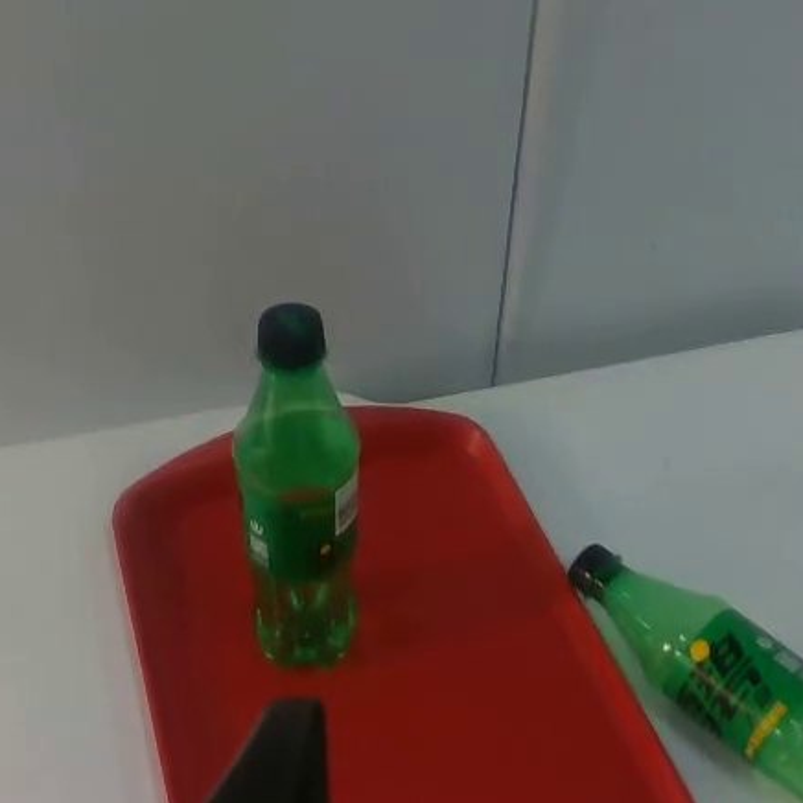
Operator: Any idea how wide the upright bottle seen at (299, 498) is, in inches?
Robot: 2.3
Operator: Order the upright bottle seen at (299, 498) and the tray seen at (498, 737) by distance to the camera: which is closest?
Robot: upright bottle
